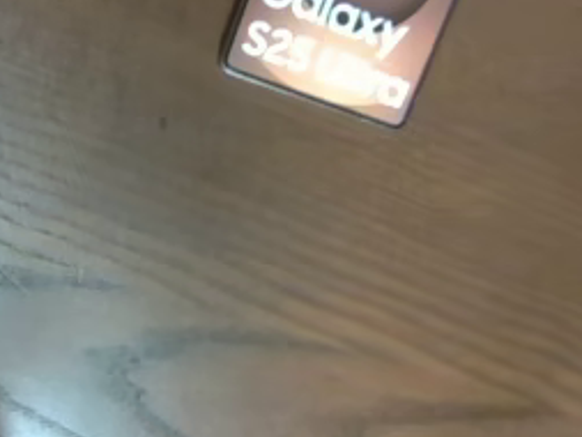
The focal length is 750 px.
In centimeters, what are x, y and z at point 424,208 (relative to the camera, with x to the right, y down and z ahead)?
(5.3, -0.4, 32.7)

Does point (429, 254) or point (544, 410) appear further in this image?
point (544, 410)

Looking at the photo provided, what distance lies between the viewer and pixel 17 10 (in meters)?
0.255

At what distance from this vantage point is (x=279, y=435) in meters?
0.337

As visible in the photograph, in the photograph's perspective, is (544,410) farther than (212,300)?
Yes

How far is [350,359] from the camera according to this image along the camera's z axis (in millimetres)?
337

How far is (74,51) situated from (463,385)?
0.227 metres

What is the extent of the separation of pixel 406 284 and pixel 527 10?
11.9 centimetres

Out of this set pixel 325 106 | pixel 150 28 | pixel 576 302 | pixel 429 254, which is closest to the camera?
pixel 150 28

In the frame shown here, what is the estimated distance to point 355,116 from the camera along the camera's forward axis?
307mm

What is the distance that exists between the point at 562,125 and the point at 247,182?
13.5cm

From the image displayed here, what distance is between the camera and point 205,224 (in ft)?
0.982

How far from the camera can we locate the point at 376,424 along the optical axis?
13.80 inches

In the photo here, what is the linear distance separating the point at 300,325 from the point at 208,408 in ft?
0.176

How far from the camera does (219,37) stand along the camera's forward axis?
0.281 metres

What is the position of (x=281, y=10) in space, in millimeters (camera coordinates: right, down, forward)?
(-5, -77, 284)

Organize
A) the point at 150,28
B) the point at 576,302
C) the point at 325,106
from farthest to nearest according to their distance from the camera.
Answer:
the point at 576,302 > the point at 325,106 > the point at 150,28

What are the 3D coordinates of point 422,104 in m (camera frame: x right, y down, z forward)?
(0.050, -0.045, 0.314)

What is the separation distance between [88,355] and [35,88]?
0.111 metres

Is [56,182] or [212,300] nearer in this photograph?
[56,182]

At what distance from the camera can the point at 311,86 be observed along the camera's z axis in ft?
0.967

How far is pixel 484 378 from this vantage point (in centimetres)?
36.1

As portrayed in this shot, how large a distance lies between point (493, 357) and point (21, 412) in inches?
8.32
